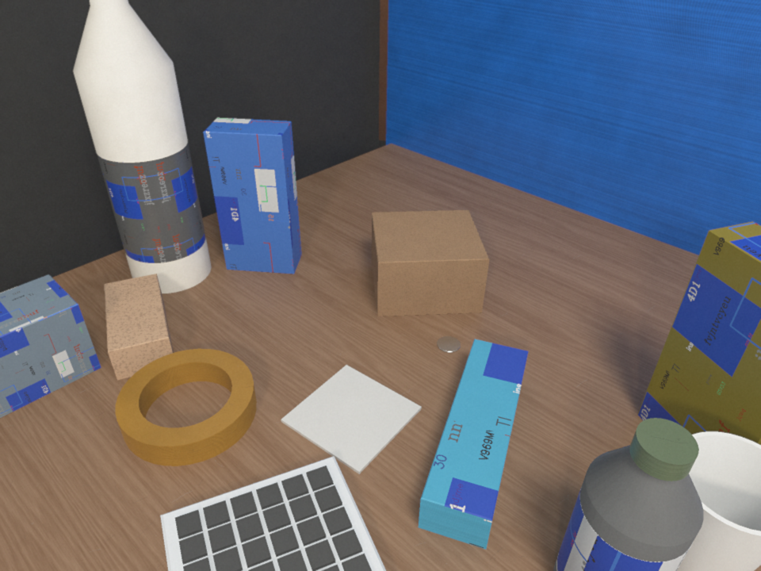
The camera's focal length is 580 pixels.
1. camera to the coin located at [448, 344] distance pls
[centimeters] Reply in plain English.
The depth is 57.8 centimetres.
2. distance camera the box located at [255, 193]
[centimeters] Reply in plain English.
Looks like 62.3 centimetres.
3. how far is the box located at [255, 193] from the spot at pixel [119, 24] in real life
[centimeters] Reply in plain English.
Close to 19.7 centimetres.
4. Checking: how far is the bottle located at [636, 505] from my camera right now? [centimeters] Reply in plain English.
Estimated at 30.1 centimetres.
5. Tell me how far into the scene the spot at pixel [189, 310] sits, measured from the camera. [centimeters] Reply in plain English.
The camera is 62.1 centimetres from the spot at pixel [189, 310].
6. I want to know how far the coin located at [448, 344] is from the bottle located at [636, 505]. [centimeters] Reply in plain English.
That's roughly 29.0 centimetres.
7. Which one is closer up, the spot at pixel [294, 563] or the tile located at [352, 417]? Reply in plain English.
That's the spot at pixel [294, 563].
